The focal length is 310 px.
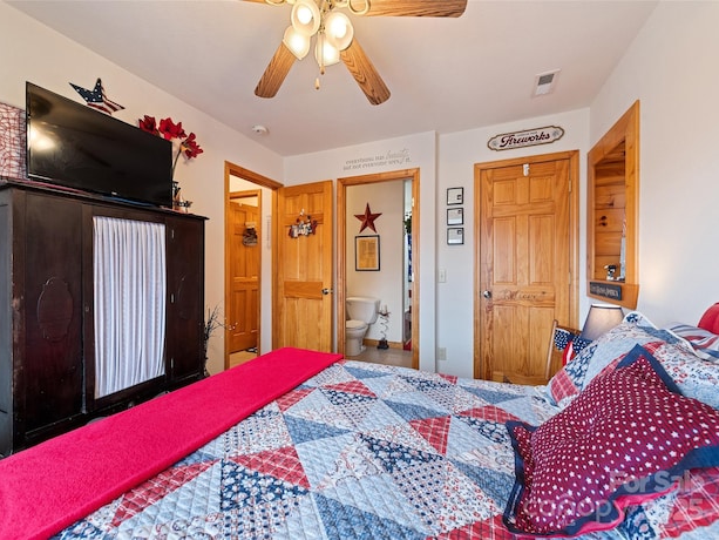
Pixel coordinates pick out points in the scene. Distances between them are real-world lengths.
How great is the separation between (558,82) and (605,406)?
2.51 m

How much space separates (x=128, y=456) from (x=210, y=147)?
8.57ft

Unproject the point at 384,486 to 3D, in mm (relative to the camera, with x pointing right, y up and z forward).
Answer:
(61, -540, 782)

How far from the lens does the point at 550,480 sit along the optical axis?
2.18ft

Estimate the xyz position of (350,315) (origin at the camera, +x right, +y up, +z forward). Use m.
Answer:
(-0.15, -0.69, 4.74)

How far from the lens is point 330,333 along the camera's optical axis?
136 inches

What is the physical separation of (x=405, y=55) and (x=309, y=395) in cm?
210

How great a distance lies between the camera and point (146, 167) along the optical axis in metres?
2.06

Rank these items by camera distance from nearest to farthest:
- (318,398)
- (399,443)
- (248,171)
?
(399,443)
(318,398)
(248,171)

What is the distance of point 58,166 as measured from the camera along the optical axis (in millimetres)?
1614

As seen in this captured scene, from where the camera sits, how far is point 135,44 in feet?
6.26

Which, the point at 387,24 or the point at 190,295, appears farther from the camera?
the point at 190,295

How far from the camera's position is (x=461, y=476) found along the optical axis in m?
0.82

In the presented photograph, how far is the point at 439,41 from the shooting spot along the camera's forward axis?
1891 mm

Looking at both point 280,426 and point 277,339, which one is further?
point 277,339

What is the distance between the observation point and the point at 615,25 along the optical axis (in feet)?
5.82

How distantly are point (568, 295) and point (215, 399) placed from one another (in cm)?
290

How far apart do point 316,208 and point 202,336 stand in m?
1.90

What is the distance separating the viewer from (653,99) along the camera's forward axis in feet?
5.47

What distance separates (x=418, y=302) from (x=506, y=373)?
105 cm

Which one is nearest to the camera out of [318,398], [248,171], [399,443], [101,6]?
[399,443]

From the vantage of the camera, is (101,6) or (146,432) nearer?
(146,432)

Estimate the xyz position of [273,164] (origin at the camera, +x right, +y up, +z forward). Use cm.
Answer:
(-100, 122, 364)
